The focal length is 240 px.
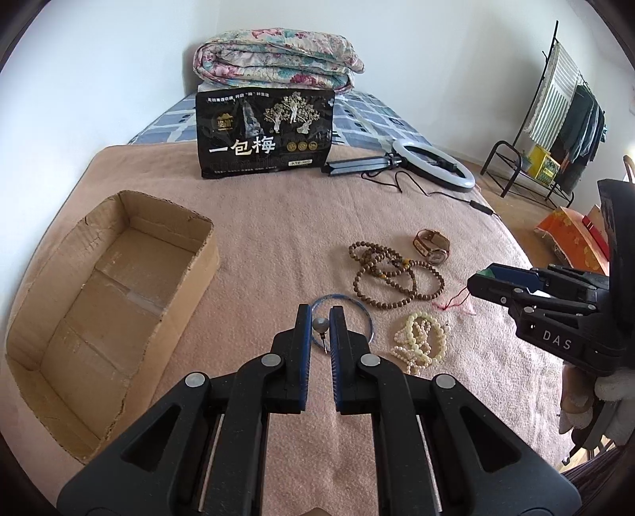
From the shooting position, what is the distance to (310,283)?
26.9cm

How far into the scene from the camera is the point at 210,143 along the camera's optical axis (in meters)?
0.329

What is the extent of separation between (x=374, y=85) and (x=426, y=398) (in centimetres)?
172.0

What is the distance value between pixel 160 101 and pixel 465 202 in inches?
39.30

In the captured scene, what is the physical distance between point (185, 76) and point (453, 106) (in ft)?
5.827

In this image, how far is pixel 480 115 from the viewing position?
1454mm

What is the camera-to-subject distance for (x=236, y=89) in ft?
0.973

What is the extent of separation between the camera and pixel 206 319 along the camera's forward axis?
0.217m

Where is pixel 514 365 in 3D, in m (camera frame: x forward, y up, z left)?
(0.226, -0.158, -0.268)

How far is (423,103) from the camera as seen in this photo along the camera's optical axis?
1.415 meters

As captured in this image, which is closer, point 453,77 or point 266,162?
point 266,162

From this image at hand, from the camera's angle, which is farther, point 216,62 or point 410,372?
point 216,62

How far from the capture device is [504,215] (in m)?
1.248

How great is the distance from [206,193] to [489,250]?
506 millimetres

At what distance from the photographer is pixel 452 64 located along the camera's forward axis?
1.159m

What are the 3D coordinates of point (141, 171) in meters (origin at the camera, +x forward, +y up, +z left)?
(0.358, 0.148, 0.334)

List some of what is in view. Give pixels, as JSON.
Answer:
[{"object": "small grey bead pin", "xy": [320, 326]}, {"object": "cardboard box", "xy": [99, 302]}]

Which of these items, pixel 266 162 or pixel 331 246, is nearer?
pixel 331 246
